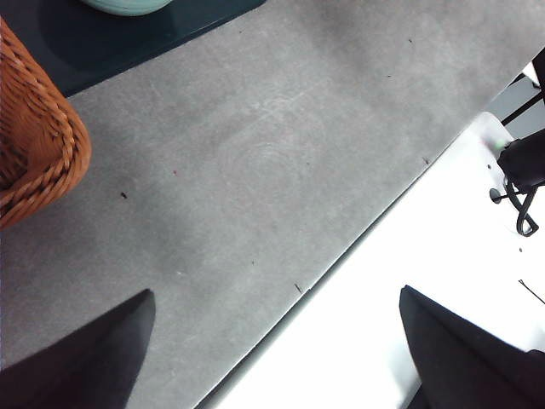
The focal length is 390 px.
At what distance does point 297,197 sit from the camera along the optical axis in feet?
1.16

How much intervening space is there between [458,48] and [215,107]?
0.37m

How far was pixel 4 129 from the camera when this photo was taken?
25.7 centimetres

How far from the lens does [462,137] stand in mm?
476

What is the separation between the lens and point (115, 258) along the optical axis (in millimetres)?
275

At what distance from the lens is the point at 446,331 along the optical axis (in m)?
0.09

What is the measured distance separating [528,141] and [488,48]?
165 mm

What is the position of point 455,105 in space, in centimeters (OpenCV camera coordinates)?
(22.0, -12.5, 48.6)

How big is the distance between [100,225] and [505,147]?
1.599ft

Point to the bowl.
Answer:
[129, 6]

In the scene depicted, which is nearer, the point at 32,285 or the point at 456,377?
the point at 456,377

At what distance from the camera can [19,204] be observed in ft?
0.67

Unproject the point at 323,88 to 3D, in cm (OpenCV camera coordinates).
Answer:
(4.6, -12.2, 40.4)

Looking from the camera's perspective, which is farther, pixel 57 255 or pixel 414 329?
pixel 57 255

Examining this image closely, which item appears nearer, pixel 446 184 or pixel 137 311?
pixel 137 311

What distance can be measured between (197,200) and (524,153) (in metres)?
0.40

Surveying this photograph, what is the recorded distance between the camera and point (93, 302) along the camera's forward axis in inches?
10.31

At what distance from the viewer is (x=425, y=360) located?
10.4 cm
